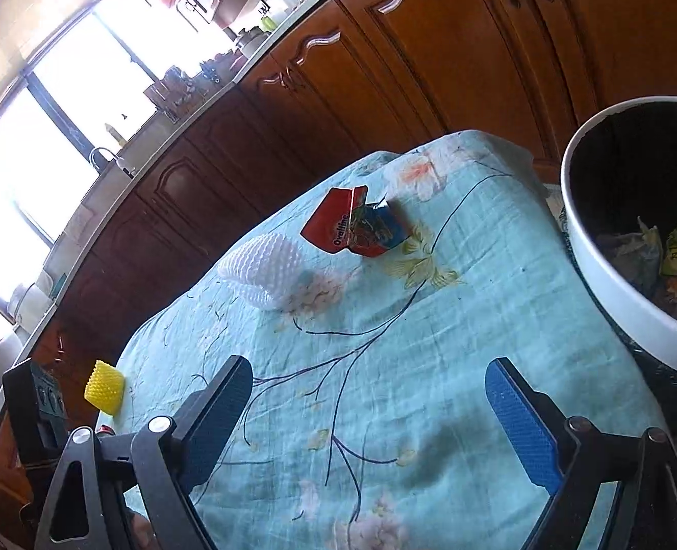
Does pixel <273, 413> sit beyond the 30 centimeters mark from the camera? No.
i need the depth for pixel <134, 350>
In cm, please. 54.1 centimeters.
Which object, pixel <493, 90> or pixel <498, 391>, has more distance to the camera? Pixel <493, 90>.
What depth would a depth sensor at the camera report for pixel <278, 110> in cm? 126.7 centimeters.
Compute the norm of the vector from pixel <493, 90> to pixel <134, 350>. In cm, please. 96.8 centimeters.
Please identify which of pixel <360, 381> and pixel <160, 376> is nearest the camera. Pixel <360, 381>.
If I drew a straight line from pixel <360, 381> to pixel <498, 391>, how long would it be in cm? 9.5 centimeters.
